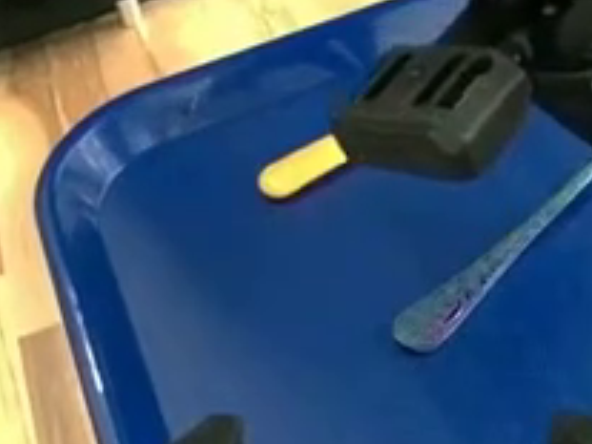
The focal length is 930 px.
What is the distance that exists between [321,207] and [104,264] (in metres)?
0.094

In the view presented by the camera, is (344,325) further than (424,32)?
No

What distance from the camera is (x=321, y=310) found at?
1.169 feet

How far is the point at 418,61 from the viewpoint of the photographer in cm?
28.3

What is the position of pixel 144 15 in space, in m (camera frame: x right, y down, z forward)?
(-0.084, -0.114, 0.526)

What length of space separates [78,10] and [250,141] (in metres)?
0.144

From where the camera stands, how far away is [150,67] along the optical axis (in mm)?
491

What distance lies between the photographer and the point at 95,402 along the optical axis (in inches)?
12.33

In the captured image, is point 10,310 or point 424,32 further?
point 424,32

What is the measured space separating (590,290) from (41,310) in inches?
8.61

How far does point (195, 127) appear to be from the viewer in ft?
1.460

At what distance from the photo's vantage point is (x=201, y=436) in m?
0.096

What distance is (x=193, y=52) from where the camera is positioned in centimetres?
49.5

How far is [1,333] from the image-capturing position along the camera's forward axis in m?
0.377

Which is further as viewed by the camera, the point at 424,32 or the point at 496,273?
the point at 424,32

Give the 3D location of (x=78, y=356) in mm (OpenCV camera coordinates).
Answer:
(-77, 48, 329)

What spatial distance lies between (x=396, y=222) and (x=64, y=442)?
0.513ft

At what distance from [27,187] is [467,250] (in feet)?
0.685

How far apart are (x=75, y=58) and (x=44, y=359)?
202 millimetres

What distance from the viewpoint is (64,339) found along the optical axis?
369 mm

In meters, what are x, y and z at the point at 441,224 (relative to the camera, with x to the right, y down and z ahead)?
(0.060, 0.002, 0.378)
